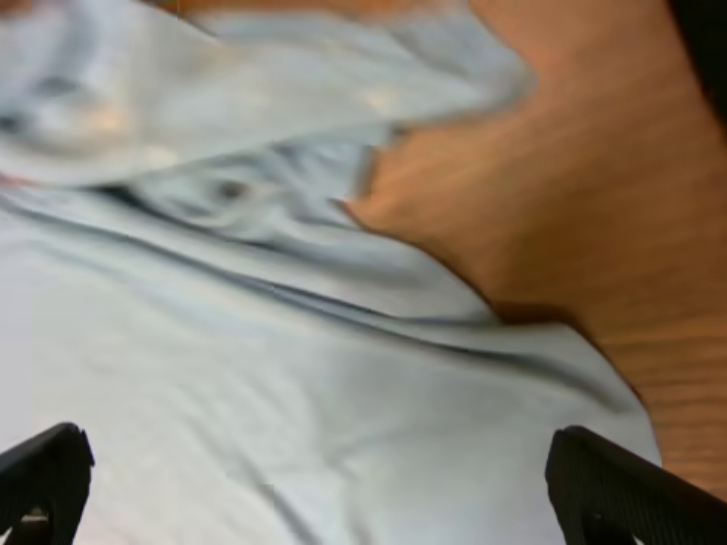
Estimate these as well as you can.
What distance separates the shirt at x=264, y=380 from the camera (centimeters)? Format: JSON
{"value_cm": 26.5}
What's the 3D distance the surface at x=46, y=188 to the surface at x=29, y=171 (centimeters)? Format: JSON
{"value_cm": 1.5}
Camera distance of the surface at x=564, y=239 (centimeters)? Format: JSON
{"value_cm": 21.2}
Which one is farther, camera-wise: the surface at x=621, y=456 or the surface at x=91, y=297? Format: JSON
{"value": "surface at x=91, y=297"}
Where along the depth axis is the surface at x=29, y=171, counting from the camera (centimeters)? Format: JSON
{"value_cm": 27.7}
